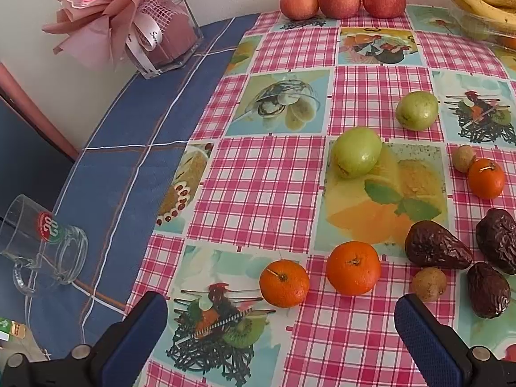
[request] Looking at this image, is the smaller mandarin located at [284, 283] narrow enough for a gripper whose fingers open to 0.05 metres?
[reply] yes
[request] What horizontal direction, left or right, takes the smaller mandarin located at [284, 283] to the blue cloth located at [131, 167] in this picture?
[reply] left
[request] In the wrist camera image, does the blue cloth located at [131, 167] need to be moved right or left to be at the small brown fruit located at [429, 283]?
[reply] right
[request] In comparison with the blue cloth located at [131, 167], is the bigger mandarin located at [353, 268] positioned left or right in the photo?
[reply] right
